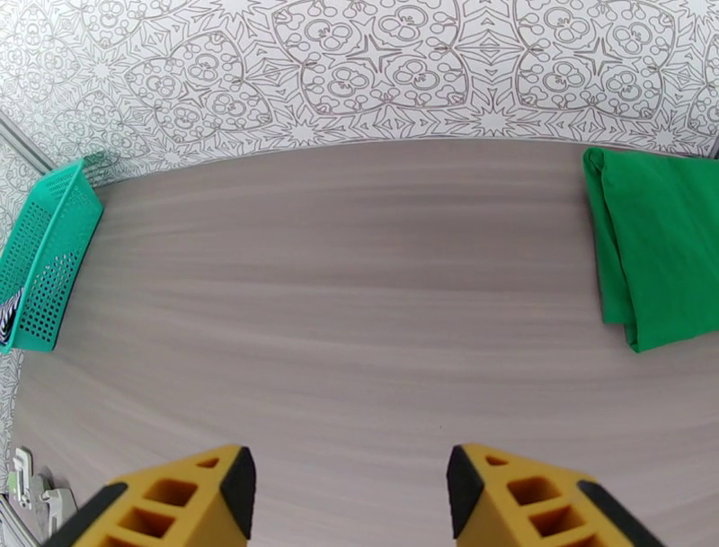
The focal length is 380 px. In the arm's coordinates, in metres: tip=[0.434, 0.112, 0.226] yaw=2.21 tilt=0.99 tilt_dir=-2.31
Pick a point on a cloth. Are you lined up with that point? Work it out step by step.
Cloth: pixel (655, 203)
Spot straight below the gripper: (439, 460)
Offset right in the image ≈ 0.234 m
Offset up in the image ≈ 0.181 m
Image right, in the arm's axes = (cos(yaw), sin(yaw)) = (cos(2.21), sin(2.21)) = (-0.597, 0.803)
Image up, in the arm's axes = (-sin(yaw), cos(yaw)) = (-0.803, -0.597)
Move = offset right * image right + offset up * image up = 0.234 * (-0.597, 0.803) + 0.181 * (-0.803, -0.597) = (-0.285, 0.080) m
New position = tip + move = (0.434, 0.112) + (-0.285, 0.080) = (0.149, 0.192) m
Distance to move = sqrt((-0.285)^2 + 0.080^2) = 0.296 m
Lined up (within 0.02 m)? 0.296 >= 0.02, so no
